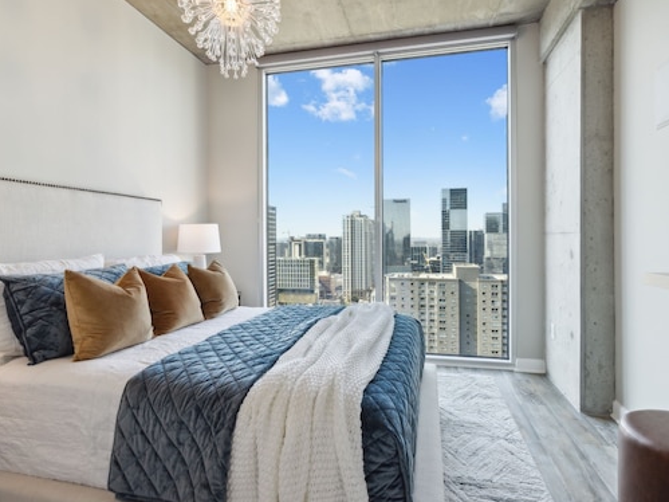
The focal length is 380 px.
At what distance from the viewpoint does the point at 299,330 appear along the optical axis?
203 centimetres

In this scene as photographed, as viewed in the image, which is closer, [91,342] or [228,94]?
[91,342]

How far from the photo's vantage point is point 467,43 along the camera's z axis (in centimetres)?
356

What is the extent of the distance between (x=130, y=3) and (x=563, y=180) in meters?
3.71

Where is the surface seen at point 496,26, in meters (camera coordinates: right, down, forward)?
(1.49, -2.07, 3.44)

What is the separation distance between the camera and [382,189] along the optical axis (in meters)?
3.86

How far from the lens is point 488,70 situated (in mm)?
3595

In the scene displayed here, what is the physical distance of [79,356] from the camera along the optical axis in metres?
1.66

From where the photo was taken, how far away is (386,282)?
3.87m

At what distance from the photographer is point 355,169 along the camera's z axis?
3.94 metres

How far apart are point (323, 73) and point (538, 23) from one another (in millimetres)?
2056

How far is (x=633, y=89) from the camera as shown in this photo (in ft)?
7.42

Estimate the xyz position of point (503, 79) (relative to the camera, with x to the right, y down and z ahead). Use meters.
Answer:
(1.61, -1.63, 3.56)

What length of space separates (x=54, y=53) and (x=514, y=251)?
12.6ft

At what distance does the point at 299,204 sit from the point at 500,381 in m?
2.56

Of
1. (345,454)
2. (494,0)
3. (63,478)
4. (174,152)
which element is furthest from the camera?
(174,152)

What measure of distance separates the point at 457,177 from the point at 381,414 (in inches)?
116

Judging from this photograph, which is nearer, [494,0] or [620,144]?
[620,144]

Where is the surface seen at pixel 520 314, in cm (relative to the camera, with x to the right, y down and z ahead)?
(171, 58, 348)

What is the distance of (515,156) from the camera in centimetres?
348

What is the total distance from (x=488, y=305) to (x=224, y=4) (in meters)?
3.22

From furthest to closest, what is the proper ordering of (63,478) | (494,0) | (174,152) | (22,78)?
(174,152), (494,0), (22,78), (63,478)

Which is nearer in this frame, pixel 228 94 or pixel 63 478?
pixel 63 478
